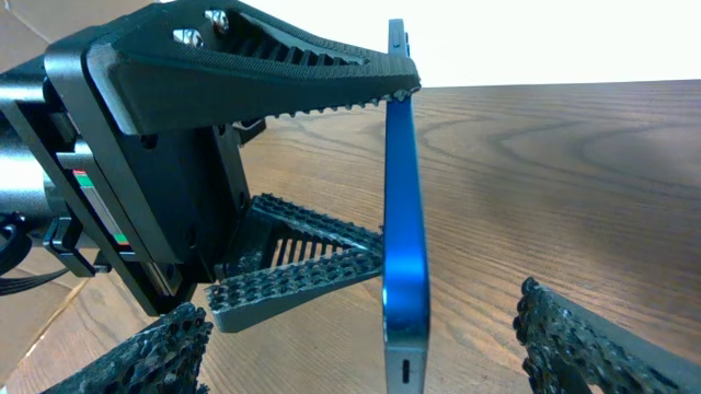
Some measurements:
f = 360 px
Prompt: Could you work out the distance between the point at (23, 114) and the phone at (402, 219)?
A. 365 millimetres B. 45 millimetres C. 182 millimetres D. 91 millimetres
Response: D. 91 millimetres

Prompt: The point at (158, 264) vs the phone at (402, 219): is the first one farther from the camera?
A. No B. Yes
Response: B. Yes

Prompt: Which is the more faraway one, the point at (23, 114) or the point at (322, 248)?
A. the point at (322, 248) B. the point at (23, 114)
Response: A. the point at (322, 248)

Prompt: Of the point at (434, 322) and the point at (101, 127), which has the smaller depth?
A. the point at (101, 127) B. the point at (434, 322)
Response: A. the point at (101, 127)

